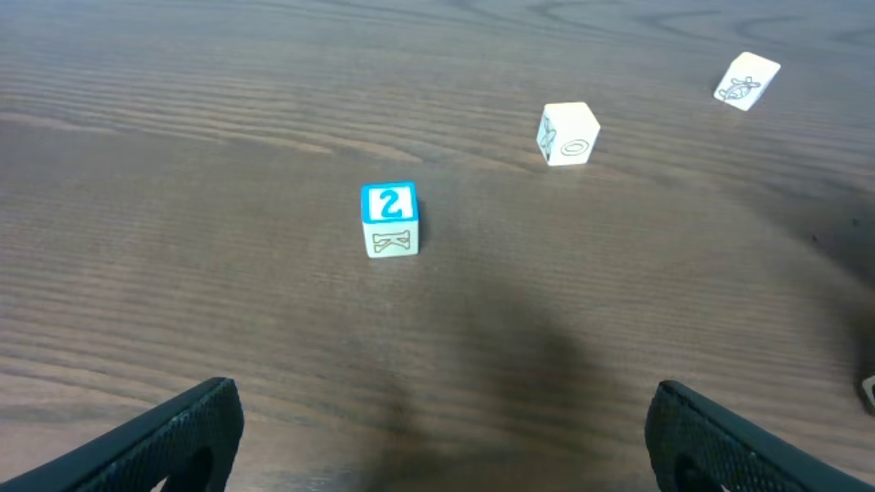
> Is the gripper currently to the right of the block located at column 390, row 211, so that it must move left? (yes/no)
Yes
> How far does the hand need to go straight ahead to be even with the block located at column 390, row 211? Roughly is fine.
Around 6 inches to go.
